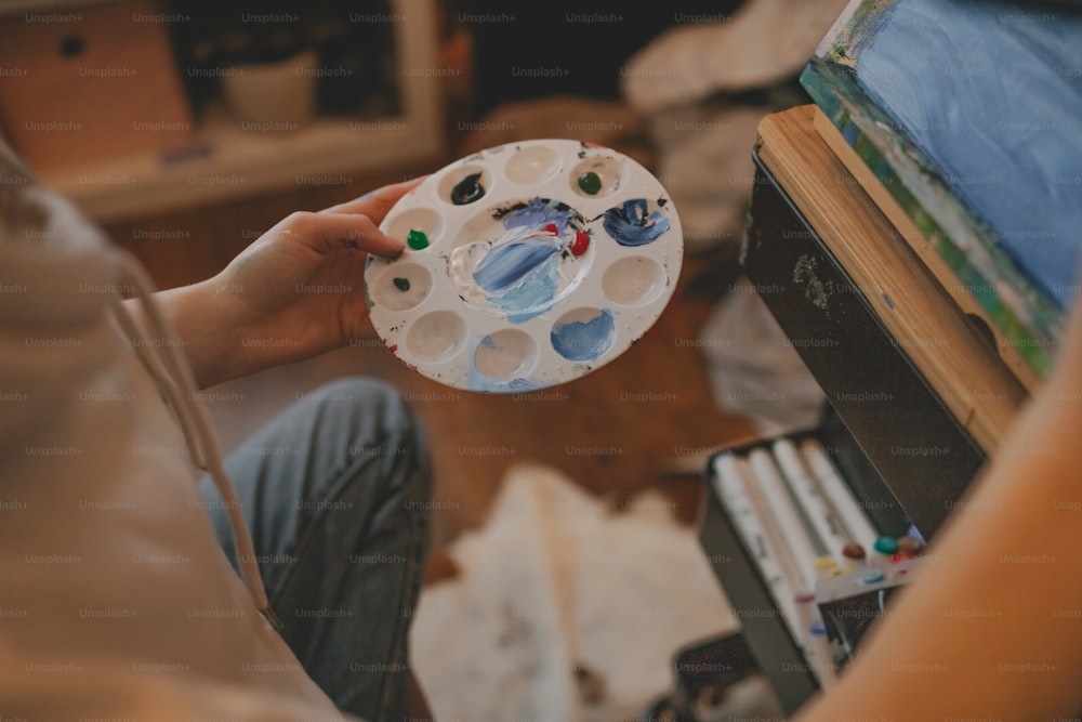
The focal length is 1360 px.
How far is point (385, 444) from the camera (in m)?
0.911
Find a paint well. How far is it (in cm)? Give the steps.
Position in the image: (518, 259)
Edge pixels: (458, 290), (583, 224)
Size in the image = sqrt((583 - 458)**2 + (290 - 224)**2) = 141 px
Actual size ~ 8.2 cm
Depth = focal length * actual size / size in the image = 1360 * 8.2 / 141 = 79.1 cm
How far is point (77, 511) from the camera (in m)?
0.621
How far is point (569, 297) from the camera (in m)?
0.759
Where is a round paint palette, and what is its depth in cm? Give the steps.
Position in the image: (525, 265)
Edge pixels: (371, 317), (676, 215)
Size in the image = sqrt((676 - 371)**2 + (317 - 215)**2) = 322 px
Actual size ~ 18.3 cm
Depth = focal length * actual size / size in the image = 1360 * 18.3 / 322 = 77.3 cm
